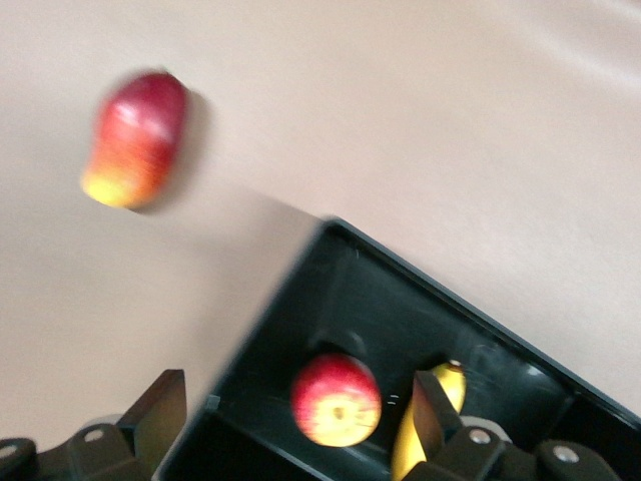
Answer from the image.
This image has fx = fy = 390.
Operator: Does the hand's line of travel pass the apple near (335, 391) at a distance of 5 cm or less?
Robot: No
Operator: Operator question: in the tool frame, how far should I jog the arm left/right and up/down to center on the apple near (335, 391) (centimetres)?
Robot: right by 1.9, down by 6.6
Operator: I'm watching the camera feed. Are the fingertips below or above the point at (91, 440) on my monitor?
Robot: Above
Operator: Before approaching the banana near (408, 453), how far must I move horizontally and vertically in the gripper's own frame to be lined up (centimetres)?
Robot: right by 8.2, down by 13.0
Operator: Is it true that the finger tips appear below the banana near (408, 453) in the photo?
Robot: No
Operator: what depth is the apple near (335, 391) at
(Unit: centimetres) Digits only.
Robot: 30.6
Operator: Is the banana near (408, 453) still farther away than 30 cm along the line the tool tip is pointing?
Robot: No
